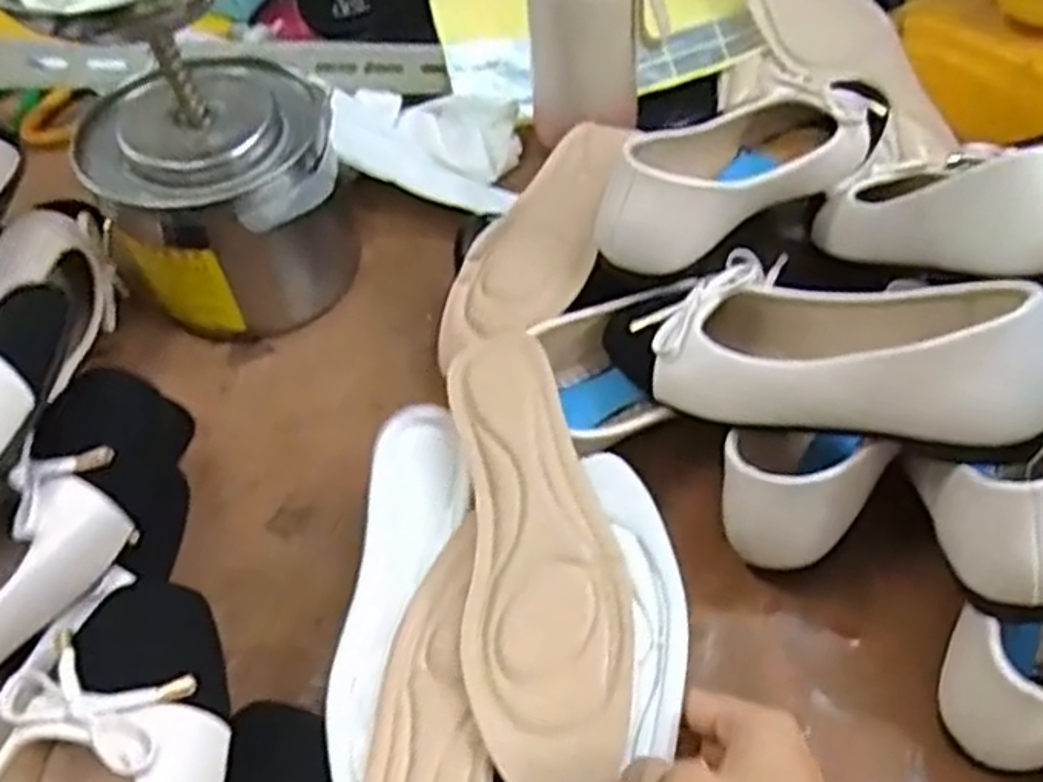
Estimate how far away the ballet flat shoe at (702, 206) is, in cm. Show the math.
Opposite edges: (595, 222), (870, 136)
Actual size parallel to the image plane: about 17.3 cm
Size in pixels = sqrt((870 - 595)^2 + (222 - 136)^2) = 288 px
Focal length: about 930 px
Distance from the camera = focal length * actual size / size in pixels = 930 * 17.3 / 288 = 55.9 cm
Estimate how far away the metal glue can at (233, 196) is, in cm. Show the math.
Opposite edges: (73, 171), (340, 171)
Actual size parallel to the image plane: about 16.1 cm
Size in pixels = 340 - 73 = 267 px
Distance from the camera = focal length * actual size / size in pixels = 930 * 16.1 / 267 = 56.1 cm
